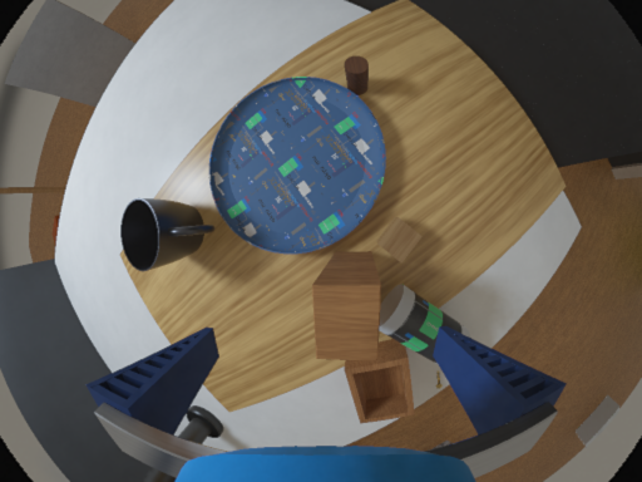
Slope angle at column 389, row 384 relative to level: 0 degrees
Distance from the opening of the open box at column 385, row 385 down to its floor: 0.04 m
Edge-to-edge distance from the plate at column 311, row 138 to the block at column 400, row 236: 0.03 m
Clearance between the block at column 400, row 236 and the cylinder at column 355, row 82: 0.16 m
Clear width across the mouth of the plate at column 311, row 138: 0.21 m
